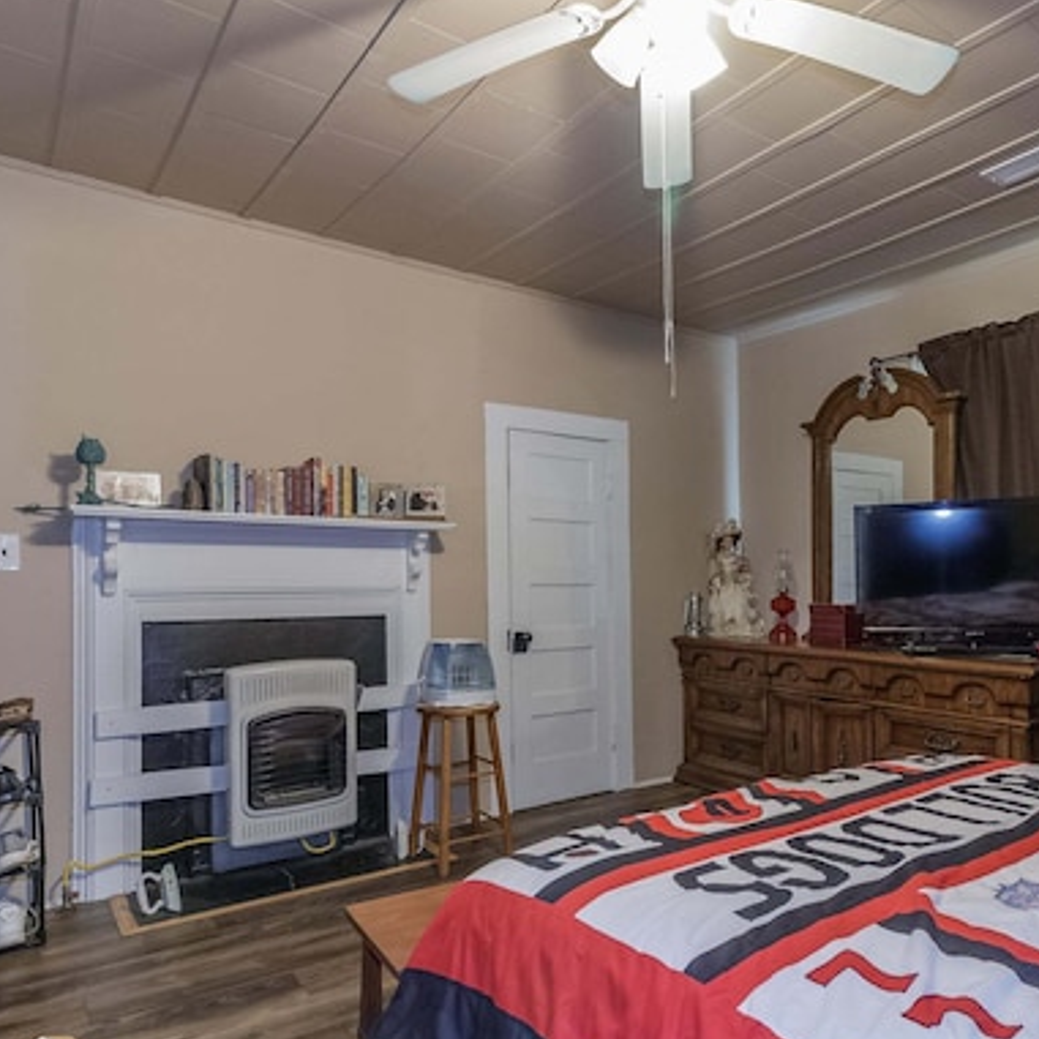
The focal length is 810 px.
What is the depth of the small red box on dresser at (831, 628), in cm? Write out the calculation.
Opposite edges: (808, 625), (863, 625)
Physical size: about 25.2 cm
Size in the image = 863 - 808 = 55 px
Depth = focal length * physical size / size in the image = 810 * 25.2 / 55 = 371.1 cm
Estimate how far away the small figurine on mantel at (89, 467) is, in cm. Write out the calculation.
Opposite edges: (89, 435), (89, 504)
Physical size: about 24.2 cm
Size in the image = 504 - 435 = 69 px
Depth = focal length * physical size / size in the image = 810 * 24.2 / 69 = 284.1 cm
